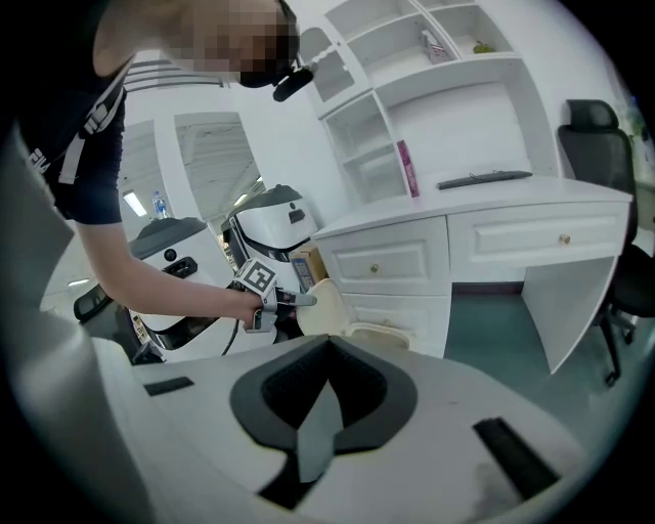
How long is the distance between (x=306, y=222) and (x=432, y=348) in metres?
1.089

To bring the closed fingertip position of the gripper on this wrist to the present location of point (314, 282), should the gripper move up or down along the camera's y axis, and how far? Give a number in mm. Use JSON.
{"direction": "down", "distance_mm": 80}

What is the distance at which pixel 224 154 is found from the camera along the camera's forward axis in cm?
246.7

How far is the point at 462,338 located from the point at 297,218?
128.9 cm

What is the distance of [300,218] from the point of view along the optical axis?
3.672 feet

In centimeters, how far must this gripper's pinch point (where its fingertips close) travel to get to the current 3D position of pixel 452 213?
35.7

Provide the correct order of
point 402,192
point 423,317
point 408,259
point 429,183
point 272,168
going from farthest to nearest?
point 272,168 > point 402,192 > point 429,183 > point 423,317 > point 408,259

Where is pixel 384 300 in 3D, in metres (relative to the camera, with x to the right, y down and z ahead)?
(0.183, 0.144, 0.475)

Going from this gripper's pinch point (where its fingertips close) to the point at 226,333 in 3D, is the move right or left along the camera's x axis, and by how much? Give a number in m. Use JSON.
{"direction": "left", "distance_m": 0.478}

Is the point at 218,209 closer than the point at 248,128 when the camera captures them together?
No

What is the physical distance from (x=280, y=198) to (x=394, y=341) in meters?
1.038

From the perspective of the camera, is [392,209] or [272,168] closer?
[392,209]

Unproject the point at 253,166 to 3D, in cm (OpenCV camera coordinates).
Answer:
(-206.1, -247.8, 364.4)

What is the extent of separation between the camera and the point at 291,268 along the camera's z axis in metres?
0.989

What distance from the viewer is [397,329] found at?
1.639 ft

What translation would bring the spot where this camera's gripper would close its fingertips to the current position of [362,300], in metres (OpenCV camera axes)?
(0.129, 0.103, 0.419)

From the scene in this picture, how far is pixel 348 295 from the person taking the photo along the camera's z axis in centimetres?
55.4

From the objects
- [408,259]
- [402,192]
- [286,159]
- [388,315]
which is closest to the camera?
[408,259]

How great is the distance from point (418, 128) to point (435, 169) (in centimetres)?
25.4

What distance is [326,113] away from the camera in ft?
1.953

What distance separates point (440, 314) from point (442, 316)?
0.036 ft

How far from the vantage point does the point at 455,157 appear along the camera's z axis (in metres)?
0.601

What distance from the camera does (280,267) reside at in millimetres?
991

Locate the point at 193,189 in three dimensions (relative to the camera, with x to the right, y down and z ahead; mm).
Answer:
(-3551, -1758, 3116)

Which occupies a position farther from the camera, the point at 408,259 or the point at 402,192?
the point at 402,192

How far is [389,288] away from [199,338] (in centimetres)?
79.2

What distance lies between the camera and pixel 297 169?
125.9cm
